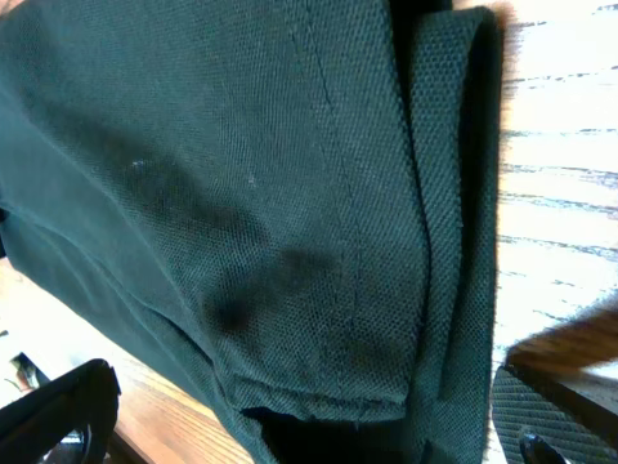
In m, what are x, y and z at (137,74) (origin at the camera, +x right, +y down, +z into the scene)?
(-0.051, -0.046, 0.121)

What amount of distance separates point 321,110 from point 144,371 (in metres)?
0.282

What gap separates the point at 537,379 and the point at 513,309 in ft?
0.052

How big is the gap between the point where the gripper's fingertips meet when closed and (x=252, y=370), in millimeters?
15

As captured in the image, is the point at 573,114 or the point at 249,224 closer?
the point at 573,114

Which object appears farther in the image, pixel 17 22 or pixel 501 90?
pixel 17 22

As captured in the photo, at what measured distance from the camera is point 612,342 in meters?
0.081

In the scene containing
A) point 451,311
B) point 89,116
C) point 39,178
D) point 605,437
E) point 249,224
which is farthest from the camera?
point 39,178

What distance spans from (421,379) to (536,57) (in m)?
0.073

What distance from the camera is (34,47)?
0.485ft

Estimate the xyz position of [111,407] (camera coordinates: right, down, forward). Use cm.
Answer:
(-4.5, 4.0, 9.3)

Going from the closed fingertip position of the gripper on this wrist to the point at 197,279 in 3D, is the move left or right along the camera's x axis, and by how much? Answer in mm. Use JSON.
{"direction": "left", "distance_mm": 29}

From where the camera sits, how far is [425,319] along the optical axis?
0.093 m

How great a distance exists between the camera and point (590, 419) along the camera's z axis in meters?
0.066

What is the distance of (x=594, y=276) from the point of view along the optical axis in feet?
0.256

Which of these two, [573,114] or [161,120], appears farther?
[161,120]

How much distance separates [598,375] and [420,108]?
0.215ft

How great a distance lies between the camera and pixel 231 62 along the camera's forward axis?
0.318 feet

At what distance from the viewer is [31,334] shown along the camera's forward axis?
628 mm

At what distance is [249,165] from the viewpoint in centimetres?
10.7

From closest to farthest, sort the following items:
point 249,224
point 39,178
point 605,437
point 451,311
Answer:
point 605,437
point 451,311
point 249,224
point 39,178

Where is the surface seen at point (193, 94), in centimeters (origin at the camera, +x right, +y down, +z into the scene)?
(-3.1, -3.6, 11.0)

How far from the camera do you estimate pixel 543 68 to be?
6.9 cm

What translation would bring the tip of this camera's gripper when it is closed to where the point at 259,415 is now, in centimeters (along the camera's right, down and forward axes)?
(-1.2, 1.6, 2.0)

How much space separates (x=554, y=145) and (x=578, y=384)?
5.2 cm

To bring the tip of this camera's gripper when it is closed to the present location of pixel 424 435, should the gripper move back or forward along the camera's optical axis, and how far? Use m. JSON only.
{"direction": "forward", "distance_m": 0.018}

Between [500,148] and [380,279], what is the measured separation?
0.036 metres
